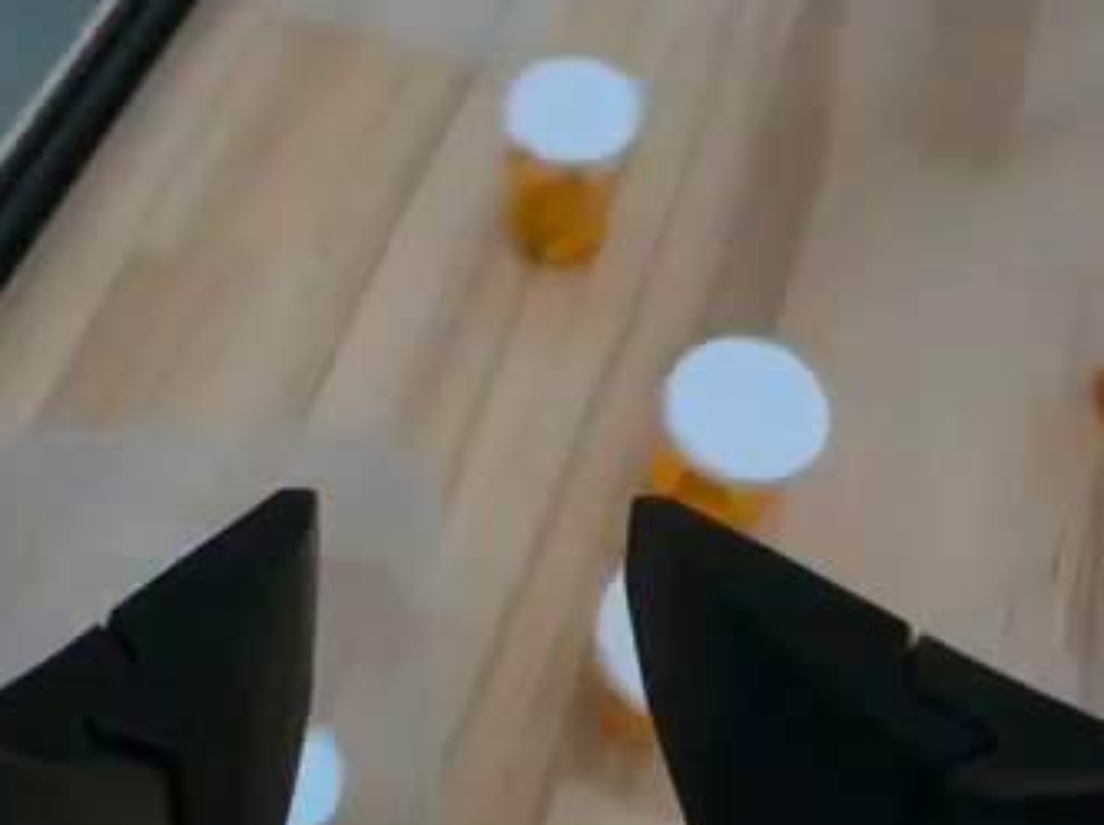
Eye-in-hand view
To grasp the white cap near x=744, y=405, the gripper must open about 45 mm.
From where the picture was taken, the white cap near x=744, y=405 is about 299 mm away.
